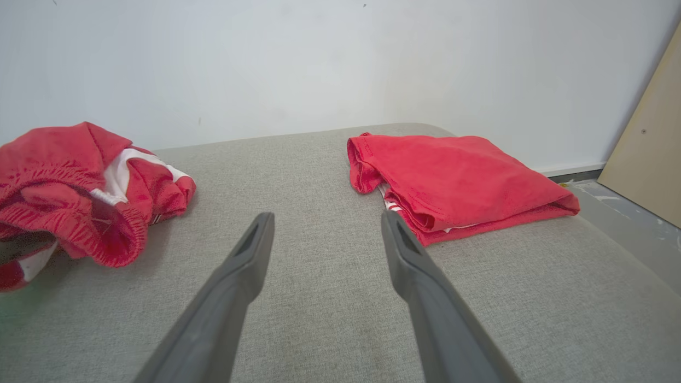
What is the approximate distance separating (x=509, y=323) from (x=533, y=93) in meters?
0.768

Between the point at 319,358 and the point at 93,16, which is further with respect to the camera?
the point at 93,16

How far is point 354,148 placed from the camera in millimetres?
330

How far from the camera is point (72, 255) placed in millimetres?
192

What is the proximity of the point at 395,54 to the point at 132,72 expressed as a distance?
1.786ft

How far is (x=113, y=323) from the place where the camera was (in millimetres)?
178

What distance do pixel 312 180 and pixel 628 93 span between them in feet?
3.509

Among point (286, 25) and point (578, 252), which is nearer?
point (578, 252)

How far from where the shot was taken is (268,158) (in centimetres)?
37.7

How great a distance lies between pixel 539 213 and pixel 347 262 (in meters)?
0.204

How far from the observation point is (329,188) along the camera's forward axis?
0.307 m

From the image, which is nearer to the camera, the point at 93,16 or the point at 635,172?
the point at 93,16

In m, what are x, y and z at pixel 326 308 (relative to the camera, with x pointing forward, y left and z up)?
(0.191, 0.010, -0.086)

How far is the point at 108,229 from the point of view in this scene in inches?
7.97

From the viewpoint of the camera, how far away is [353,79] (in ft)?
2.048

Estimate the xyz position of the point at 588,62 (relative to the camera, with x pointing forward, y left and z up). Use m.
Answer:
(0.720, -0.669, 0.348)

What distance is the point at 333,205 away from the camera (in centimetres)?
28.1
